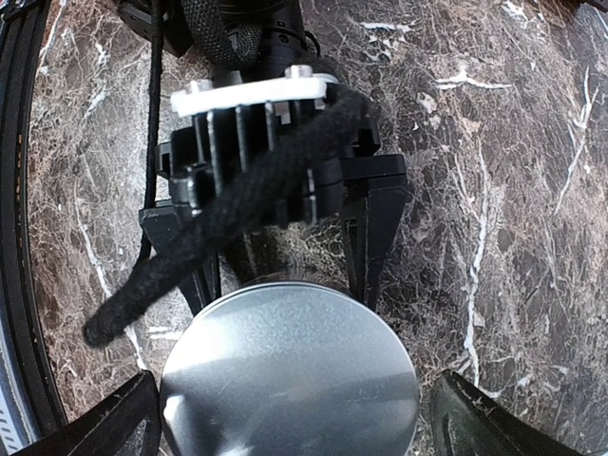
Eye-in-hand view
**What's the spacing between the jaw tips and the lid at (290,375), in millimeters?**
11

